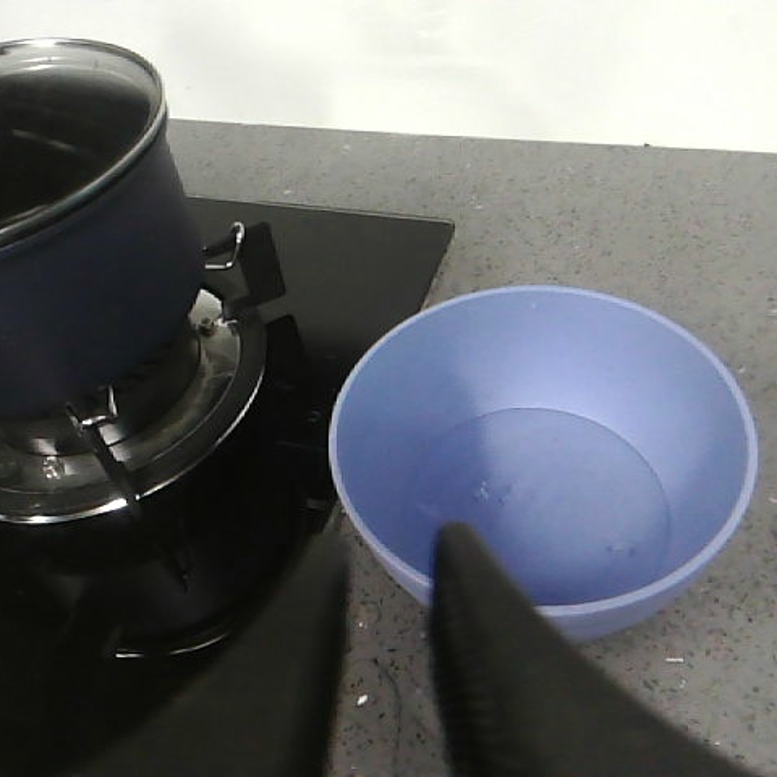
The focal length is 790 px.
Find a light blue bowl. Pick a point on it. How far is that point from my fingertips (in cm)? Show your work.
Where the fingertips would meet: pixel (401, 587), depth ≈ 11.7 cm
Light blue bowl: pixel (557, 420), depth ≈ 35.6 cm
Forward = object depth - fingertip depth = 35.6 - 11.7 = 23.9 cm
Right of the fingertips ≈ 7.2 cm
Down from the fingertips ≈ -1.0 cm
Straight-line distance = sqrt(forward^2 + right^2 + down^2) = sqrt(23.9^2 + 7.2^2 + (-1.0)^2) = 25.0 cm
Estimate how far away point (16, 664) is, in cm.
31.9
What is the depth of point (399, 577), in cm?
25.9
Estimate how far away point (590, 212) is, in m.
0.485
